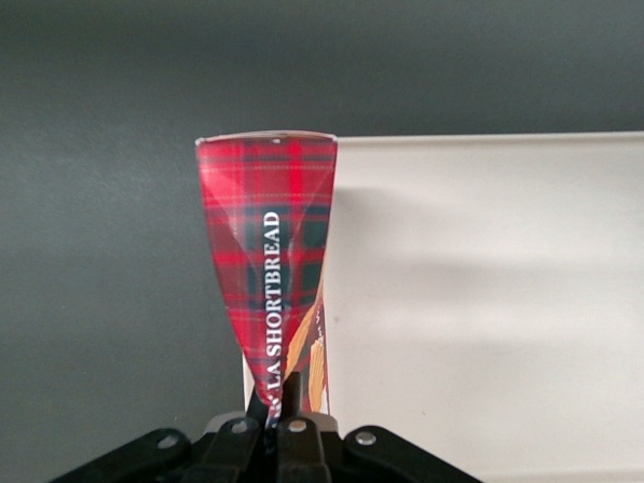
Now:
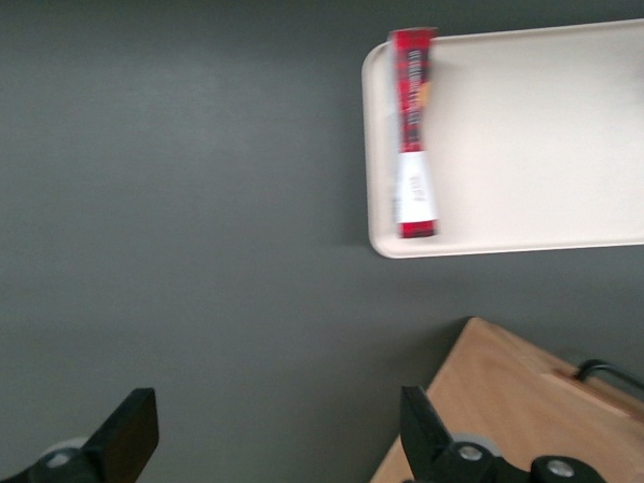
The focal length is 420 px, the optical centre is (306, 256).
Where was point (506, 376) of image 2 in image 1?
out of view
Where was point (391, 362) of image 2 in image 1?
out of view
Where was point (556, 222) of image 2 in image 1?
[552, 437]
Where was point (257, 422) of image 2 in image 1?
out of view
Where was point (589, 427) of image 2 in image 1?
out of view
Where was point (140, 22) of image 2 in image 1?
out of view
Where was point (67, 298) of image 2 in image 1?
out of view
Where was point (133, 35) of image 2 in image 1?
out of view
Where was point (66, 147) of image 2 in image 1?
out of view
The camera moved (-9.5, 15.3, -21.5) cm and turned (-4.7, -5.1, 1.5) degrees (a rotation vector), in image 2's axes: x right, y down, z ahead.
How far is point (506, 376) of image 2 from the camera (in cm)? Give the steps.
In image 1: out of view, so can't triangulate
Depth: about 43.7 cm
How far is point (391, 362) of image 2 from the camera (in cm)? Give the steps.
In image 1: out of view, so can't triangulate
Depth: about 58.4 cm
